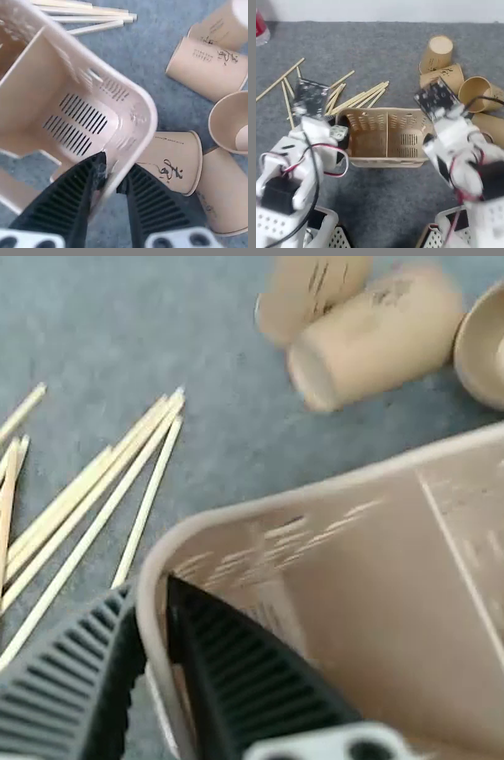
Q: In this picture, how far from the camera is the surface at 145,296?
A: Roughly 393 millimetres from the viewpoint.
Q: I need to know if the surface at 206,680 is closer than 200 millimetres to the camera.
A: yes
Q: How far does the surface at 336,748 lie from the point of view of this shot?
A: Roughly 77 millimetres from the viewpoint.
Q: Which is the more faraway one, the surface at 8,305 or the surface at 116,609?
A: The surface at 8,305 is the farther one.
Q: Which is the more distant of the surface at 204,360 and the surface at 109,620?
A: It's the surface at 204,360.
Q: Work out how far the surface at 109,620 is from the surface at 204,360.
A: I get 291 millimetres.
